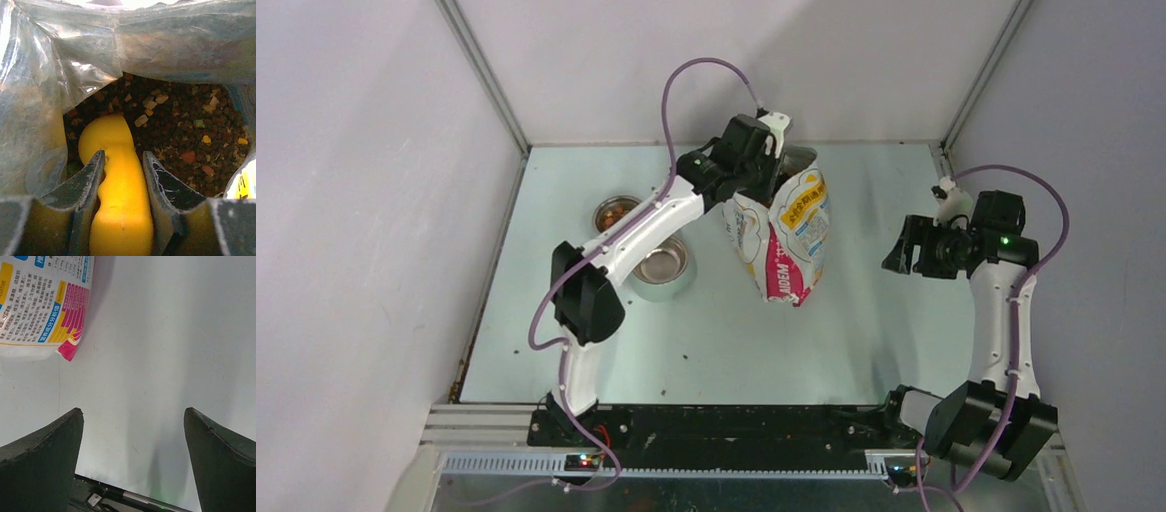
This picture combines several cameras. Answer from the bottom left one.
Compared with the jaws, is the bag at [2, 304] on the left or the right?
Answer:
Hmm, left.
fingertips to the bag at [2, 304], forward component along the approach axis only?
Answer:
That'd be 9.1 centimetres.
